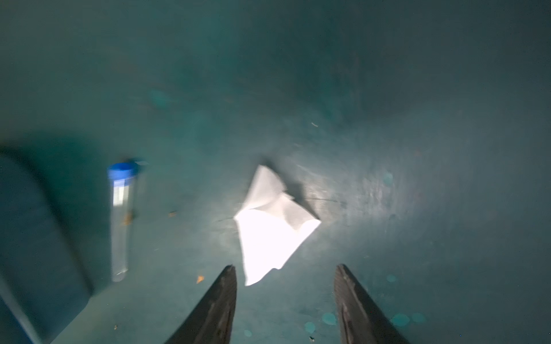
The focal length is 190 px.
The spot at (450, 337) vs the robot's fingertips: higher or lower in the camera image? lower
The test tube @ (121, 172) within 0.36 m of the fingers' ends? yes
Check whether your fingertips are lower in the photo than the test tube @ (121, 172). yes
